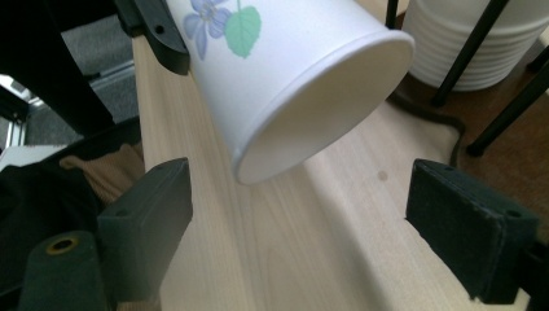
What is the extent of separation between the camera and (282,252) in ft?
0.53

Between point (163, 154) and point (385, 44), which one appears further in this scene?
point (163, 154)

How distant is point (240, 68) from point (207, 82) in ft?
0.05

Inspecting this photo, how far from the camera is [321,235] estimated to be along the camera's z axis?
163 mm

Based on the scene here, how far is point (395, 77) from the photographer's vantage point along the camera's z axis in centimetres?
9.0

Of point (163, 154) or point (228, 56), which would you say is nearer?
point (228, 56)

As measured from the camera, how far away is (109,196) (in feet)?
0.92

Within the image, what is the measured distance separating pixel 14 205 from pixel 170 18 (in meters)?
0.25

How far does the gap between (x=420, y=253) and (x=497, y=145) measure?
0.08 m

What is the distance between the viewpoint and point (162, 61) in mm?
100

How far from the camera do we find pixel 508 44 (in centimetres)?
14.5

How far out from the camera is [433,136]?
0.588ft

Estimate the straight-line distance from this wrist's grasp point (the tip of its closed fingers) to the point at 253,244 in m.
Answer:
0.07

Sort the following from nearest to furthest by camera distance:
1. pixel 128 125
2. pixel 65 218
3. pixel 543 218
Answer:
1. pixel 543 218
2. pixel 65 218
3. pixel 128 125

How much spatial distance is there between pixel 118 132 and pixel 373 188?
1.230 feet

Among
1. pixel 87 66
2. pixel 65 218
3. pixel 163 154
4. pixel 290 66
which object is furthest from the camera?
pixel 87 66

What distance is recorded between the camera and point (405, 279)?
146mm

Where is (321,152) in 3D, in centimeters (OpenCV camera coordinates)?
(3.2, -0.2, 18.7)

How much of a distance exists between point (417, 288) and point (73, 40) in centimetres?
183.7

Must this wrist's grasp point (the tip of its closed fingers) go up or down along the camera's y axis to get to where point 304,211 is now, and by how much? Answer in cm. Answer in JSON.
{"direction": "down", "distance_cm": 2.8}

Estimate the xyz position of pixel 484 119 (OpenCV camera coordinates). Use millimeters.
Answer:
(126, -21, 167)

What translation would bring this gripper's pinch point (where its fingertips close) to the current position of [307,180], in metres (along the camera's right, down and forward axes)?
(0.013, 0.010, 0.067)

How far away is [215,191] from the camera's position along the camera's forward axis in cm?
18.7

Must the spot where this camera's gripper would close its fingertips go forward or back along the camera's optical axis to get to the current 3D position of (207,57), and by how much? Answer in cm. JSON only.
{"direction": "back", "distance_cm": 3.4}

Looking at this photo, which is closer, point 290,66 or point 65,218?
point 290,66

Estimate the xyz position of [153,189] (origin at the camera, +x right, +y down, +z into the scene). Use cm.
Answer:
(-3.1, 0.9, 7.2)
